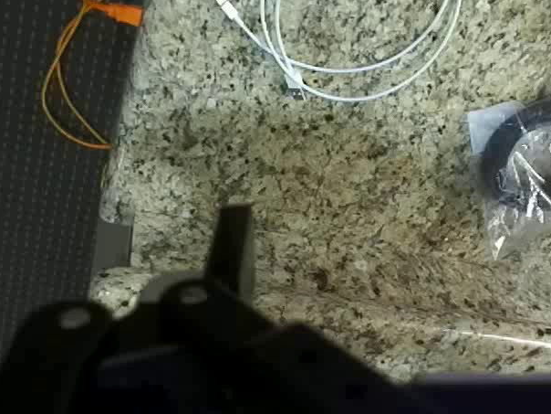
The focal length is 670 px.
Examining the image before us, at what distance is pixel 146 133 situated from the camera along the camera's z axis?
0.566m

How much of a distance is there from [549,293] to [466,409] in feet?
2.226

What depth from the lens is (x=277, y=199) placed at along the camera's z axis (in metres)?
0.626

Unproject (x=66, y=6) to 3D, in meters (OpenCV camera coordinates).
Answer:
(-0.411, -0.395, 1.322)

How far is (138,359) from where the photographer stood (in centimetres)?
11.4

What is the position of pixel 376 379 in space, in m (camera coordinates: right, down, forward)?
(0.013, 0.023, 0.090)

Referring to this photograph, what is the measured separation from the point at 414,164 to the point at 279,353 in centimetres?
54.5

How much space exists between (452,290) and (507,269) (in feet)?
0.324

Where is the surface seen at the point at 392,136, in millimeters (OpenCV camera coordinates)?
(107, -64, 599)

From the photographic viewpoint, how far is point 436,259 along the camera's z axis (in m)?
0.698

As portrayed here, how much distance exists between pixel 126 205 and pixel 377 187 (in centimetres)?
23.2

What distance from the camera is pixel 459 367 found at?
625 millimetres

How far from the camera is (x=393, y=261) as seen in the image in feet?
2.202

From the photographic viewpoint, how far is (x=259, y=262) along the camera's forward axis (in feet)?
1.996

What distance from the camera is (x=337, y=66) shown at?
0.548 metres

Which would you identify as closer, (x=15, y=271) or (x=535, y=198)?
(x=535, y=198)

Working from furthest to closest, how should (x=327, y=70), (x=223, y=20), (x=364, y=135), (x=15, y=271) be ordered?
(x=15, y=271) → (x=364, y=135) → (x=327, y=70) → (x=223, y=20)

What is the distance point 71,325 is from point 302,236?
0.550 m

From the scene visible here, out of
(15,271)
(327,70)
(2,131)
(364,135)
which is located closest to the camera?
(327,70)

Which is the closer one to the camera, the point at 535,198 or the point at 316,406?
the point at 316,406

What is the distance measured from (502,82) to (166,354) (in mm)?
529

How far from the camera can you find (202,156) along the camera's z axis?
587 millimetres

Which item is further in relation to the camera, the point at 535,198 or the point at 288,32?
the point at 535,198
